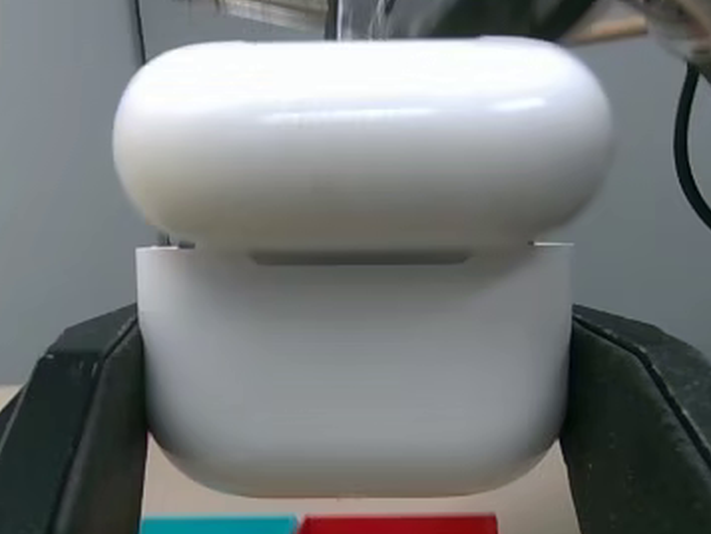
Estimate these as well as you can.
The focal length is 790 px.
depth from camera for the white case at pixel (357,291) 8.5 cm
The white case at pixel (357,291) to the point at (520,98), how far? 2.6 cm
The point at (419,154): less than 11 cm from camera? Yes
